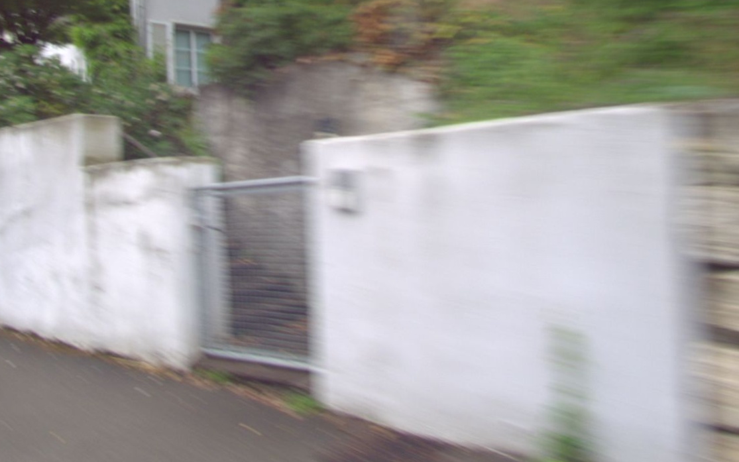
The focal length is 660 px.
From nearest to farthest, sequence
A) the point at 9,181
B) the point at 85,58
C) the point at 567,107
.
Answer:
the point at 567,107, the point at 9,181, the point at 85,58

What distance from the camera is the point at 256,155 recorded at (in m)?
6.55

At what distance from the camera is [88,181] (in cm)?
526

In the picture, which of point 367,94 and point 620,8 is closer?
point 620,8

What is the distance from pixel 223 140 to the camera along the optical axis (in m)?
6.83

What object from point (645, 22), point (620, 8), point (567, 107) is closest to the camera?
point (567, 107)

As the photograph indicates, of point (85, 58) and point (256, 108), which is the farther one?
point (85, 58)

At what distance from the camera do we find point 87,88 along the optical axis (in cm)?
787

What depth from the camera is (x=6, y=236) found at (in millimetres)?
6221

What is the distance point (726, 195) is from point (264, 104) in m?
4.55

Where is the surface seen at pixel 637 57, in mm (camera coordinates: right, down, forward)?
(1548, -995, 4038)

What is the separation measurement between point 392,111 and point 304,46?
1.55m

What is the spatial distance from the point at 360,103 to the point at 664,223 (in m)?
3.38

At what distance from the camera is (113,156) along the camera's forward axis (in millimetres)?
5663

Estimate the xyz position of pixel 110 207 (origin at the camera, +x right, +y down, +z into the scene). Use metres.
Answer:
(-2.08, -0.18, 5.09)

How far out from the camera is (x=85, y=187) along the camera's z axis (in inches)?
208

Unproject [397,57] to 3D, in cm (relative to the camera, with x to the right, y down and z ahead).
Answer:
(22, -144, 560)

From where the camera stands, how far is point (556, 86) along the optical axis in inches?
153

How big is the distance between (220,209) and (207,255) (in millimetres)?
461

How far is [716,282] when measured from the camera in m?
2.94

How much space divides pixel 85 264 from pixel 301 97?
248 cm

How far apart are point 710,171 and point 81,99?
6901 mm

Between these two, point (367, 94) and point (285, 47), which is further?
point (285, 47)
